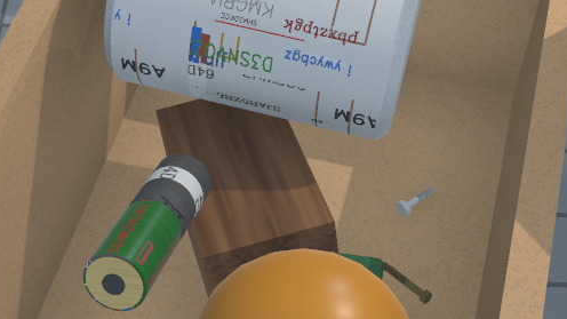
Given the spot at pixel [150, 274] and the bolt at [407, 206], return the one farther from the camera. bolt at [407, 206]
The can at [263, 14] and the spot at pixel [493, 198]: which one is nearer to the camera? can at [263, 14]
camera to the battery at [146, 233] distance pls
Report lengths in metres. 0.363
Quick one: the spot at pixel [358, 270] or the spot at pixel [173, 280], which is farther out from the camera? spot at pixel [173, 280]
